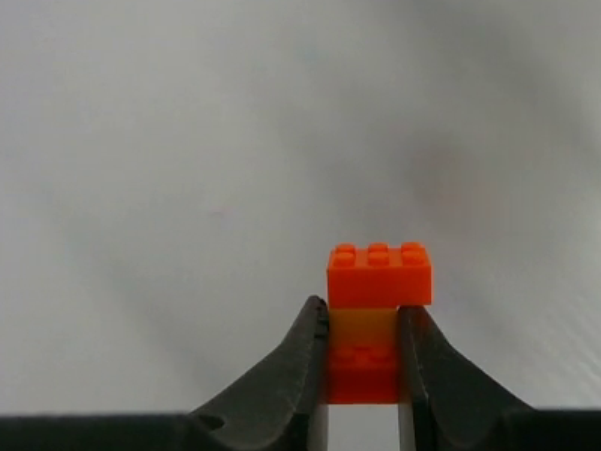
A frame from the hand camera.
**Looking at this photo, would you say pixel (547,181) is nearer to the camera than pixel (15,411)? Format: JSON**
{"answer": true}

**How much extra depth does pixel (53,402) have over pixel (546,366) (mm)? Format: JSON**
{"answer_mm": 88}

**If I'm looking through this camera, how far away is pixel (513,284) (mm)? Format: JSON**
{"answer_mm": 186}

**Depth estimate for pixel (305,417), please. [mm] Format: JSON**
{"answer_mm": 78}

